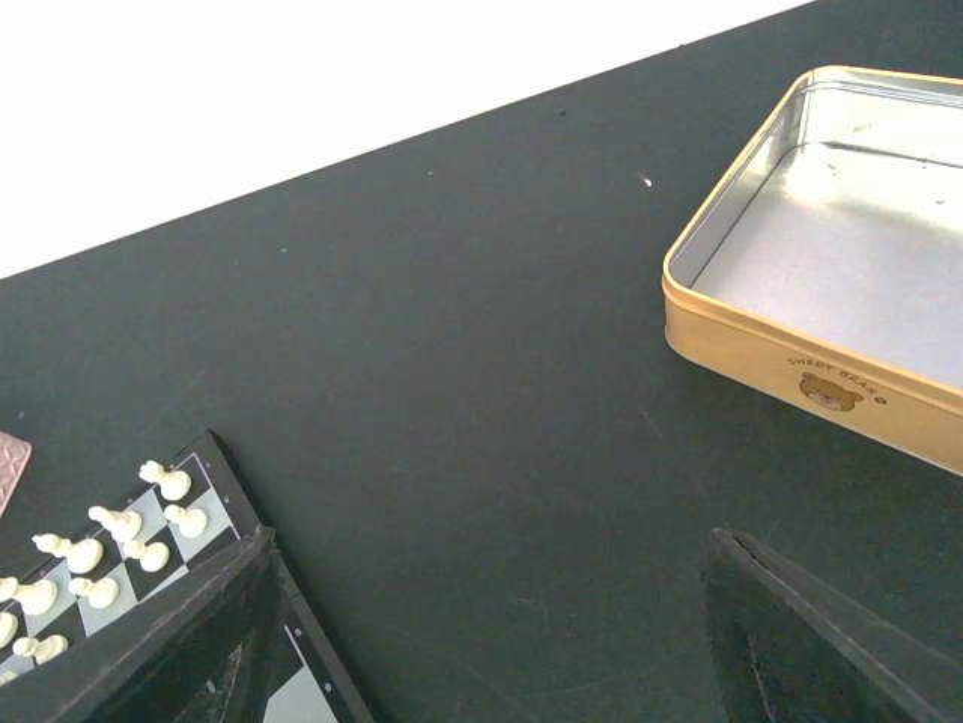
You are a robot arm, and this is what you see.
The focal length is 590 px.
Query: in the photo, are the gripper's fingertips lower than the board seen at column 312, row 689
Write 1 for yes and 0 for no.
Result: 0.
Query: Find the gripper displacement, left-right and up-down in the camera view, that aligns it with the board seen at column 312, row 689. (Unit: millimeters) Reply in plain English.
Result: 80 millimeters left and 181 millimeters down in the gripper frame.
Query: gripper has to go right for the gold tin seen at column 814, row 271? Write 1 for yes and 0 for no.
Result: 1
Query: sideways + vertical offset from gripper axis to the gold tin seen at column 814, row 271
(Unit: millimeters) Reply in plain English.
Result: To center the gold tin seen at column 814, row 271 on the tool axis, the gripper moves 182 millimeters right and 25 millimeters down.
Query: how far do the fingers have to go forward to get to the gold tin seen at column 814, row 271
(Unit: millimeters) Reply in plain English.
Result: About 247 millimeters, forward only.
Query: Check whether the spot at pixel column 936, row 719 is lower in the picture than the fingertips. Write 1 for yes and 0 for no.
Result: 1.
